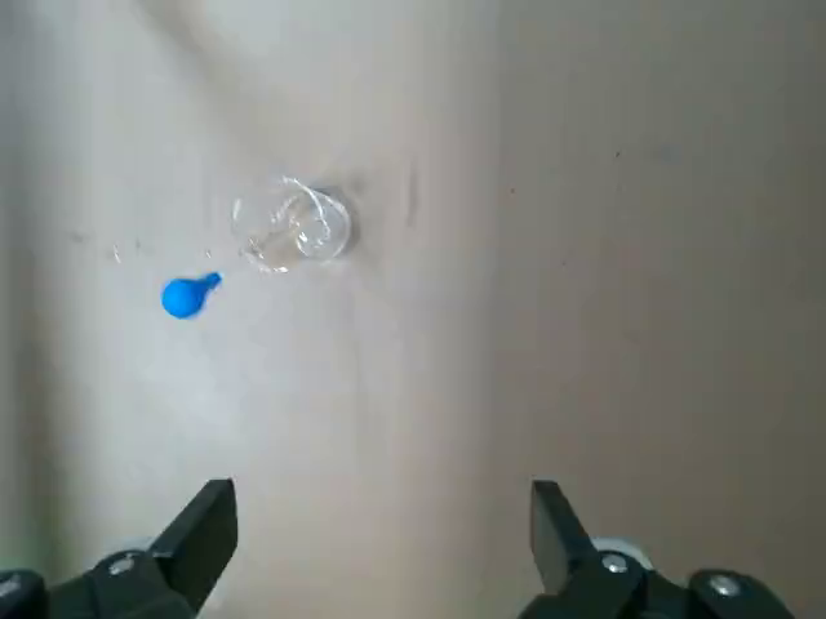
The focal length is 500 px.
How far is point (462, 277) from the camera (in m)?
0.584
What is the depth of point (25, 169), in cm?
62.9
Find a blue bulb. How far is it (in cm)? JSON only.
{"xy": [185, 295], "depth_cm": 40.4}
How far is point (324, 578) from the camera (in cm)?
64.8
